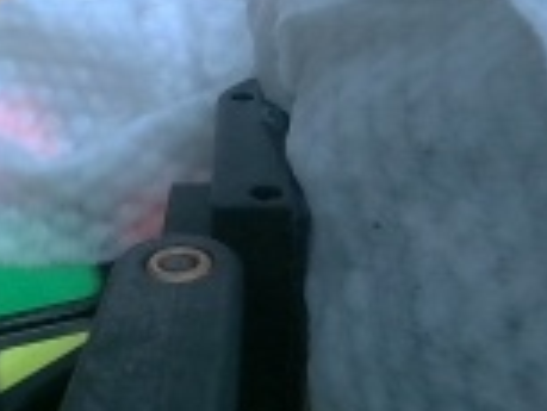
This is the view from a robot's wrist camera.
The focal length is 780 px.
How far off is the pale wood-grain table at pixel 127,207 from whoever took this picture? no pale wood-grain table visible
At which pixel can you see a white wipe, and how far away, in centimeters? 452,134, 6.4 cm
